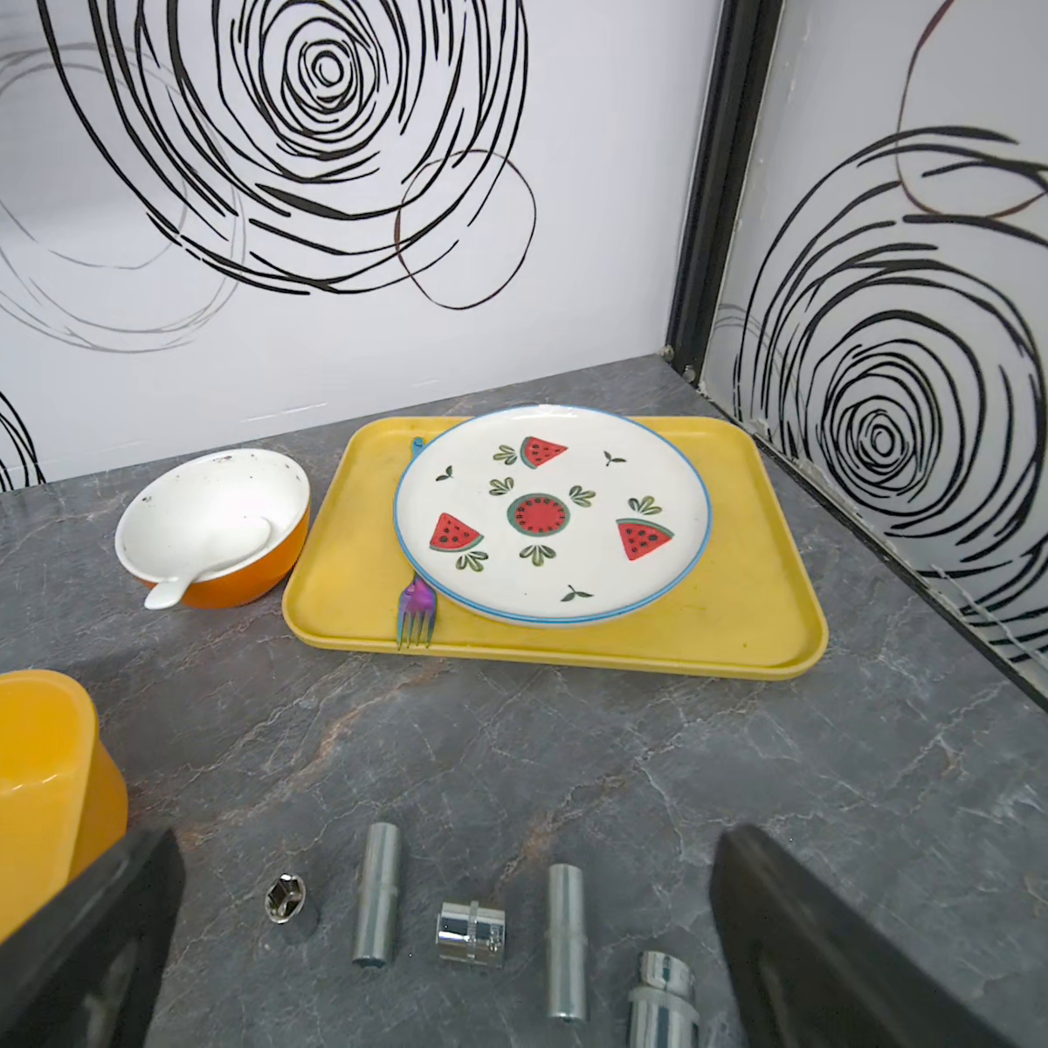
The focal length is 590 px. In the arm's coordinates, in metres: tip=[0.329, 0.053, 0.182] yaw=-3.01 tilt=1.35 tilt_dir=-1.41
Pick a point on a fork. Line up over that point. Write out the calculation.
Fork: at (417, 612)
Going straight down, the gripper lands: below the image
Offset right in the image: about -0.041 m
Offset up in the image: about 0.200 m
Image right, in the arm's axes = (cos(yaw), sin(yaw)) = (cos(-3.01), sin(-3.01)) = (-0.991, -0.131)
Image up, in the arm's axes = (-sin(yaw), cos(yaw)) = (0.131, -0.991)
Move = offset right * image right + offset up * image up = -0.041 * (-0.991, -0.131) + 0.200 * (0.131, -0.991) = (0.067, -0.193) m
Goal = tip + move = (0.329, 0.053) + (0.067, -0.193) = (0.396, -0.140) m
Distance to move = sqrt(0.067^2 + (-0.193)^2) = 0.204 m
Lined up before the move (within 0.02 m)? 0.204 >= 0.02, so no
